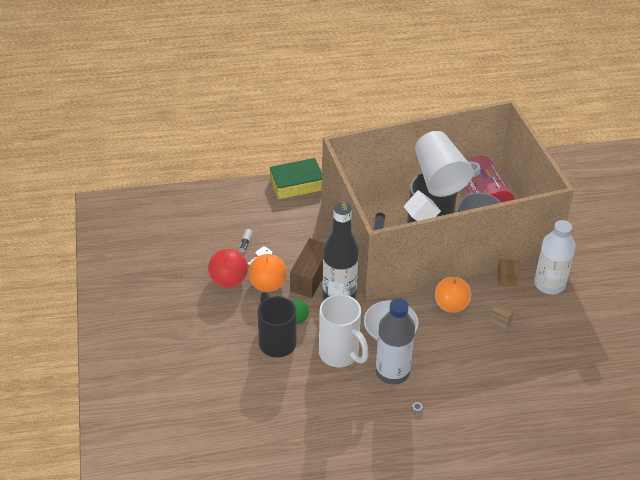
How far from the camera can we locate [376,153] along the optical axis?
2.180 m

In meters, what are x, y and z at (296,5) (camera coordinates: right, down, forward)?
(-0.077, -0.770, 3.807)

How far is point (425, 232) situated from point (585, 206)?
425 millimetres

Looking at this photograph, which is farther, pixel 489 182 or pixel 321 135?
pixel 321 135

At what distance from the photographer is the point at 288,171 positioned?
7.390ft

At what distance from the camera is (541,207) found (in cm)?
203.7

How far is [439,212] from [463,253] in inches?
3.33

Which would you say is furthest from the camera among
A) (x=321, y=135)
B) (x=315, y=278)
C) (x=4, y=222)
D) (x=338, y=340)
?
(x=321, y=135)

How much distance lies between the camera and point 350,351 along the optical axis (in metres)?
1.945

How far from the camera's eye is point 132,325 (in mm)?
2025

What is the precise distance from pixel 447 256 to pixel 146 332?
545 mm

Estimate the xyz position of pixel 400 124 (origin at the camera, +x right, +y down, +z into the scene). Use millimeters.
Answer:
(149, -214, 2147)

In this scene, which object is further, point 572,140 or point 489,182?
point 572,140

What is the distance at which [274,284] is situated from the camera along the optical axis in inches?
80.59

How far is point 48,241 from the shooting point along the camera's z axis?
3.053 meters

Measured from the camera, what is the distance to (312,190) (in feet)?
7.403

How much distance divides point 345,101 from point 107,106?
708 mm

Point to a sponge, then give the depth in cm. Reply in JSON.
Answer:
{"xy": [296, 178], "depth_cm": 223.9}
